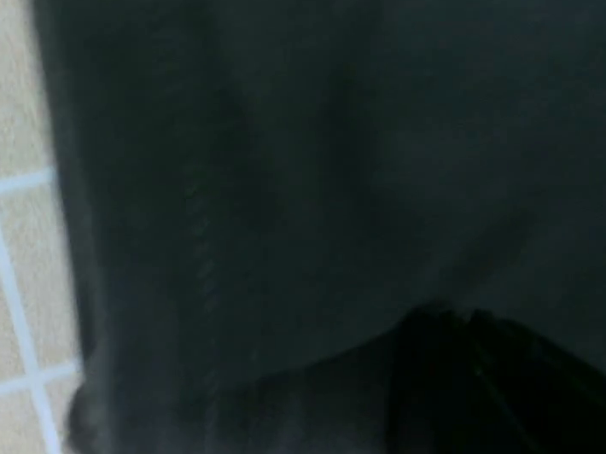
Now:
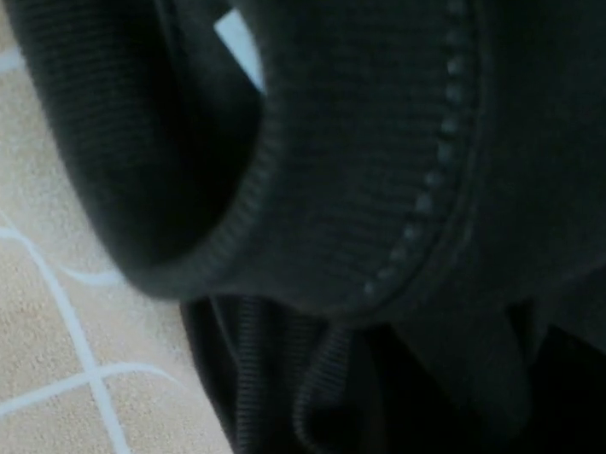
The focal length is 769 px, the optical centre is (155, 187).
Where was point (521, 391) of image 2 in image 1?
on the gripper
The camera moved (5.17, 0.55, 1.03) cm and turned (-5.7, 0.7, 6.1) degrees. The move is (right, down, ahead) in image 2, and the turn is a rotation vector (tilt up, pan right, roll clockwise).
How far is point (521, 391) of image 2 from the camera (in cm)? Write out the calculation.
Same point in image 1: it moves with the camera, so can't triangulate
Depth ≈ 8.9 cm
